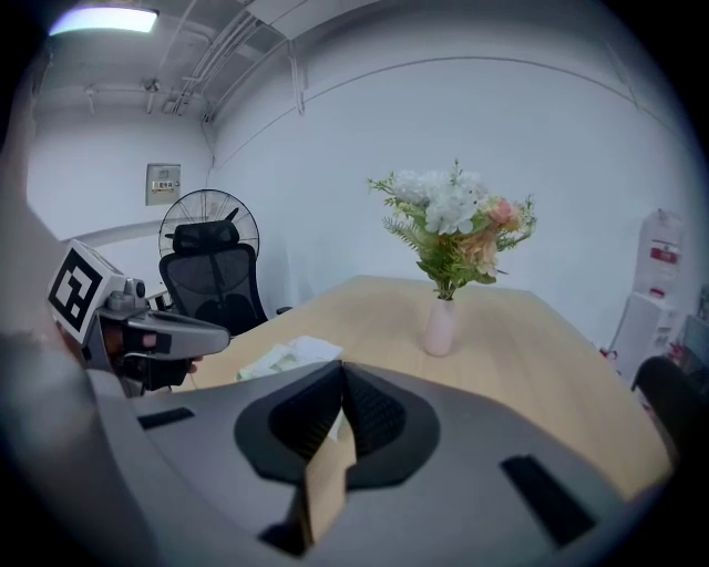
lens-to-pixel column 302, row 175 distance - 109.4 cm
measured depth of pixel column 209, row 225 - 73.3 cm
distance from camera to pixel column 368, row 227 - 96.7 cm
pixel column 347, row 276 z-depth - 112.8 cm
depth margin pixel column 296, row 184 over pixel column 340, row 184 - 16.5 cm
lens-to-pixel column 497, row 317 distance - 42.1 cm
